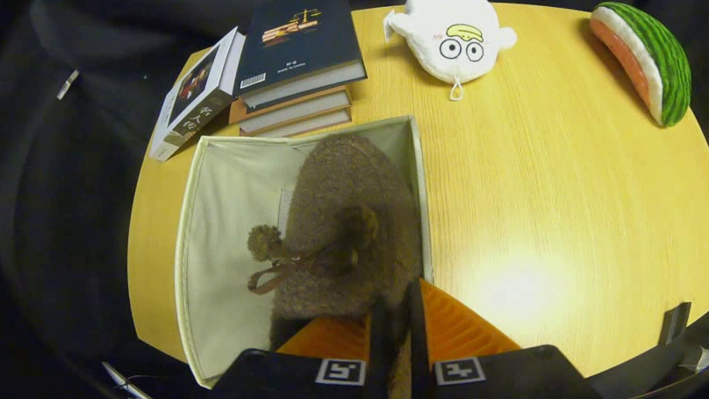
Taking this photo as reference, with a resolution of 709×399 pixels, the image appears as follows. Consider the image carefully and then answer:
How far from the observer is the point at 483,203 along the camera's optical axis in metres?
0.328

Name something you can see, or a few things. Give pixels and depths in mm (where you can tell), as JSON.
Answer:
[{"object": "watermelon-slice plush", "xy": [644, 58]}, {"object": "round wooden worktop", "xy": [561, 194], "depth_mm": 301}, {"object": "open storage box", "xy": [218, 229], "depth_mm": 244}, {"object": "fuzzy brown shoe", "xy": [351, 220]}, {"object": "white plush toy", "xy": [451, 41], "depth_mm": 305}]

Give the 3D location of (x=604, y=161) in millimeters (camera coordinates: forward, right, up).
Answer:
(291, 349, 51)

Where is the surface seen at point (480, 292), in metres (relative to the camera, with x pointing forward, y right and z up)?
(0.300, 0.142, -0.130)

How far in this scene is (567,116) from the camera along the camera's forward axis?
1.063ft

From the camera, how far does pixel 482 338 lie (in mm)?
87

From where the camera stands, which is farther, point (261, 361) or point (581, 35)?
point (581, 35)

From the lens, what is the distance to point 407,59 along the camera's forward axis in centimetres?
41.7

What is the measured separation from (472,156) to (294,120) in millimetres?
246

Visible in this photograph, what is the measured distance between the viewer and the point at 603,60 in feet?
1.070

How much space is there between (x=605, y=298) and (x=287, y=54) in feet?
1.787

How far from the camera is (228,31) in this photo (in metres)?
0.561

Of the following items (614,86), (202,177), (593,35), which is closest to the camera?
(202,177)

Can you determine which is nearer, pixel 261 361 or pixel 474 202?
pixel 261 361

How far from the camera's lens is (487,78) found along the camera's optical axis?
37.4 centimetres

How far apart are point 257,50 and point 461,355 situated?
0.419 meters

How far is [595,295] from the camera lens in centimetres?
25.0

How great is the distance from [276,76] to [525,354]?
353mm
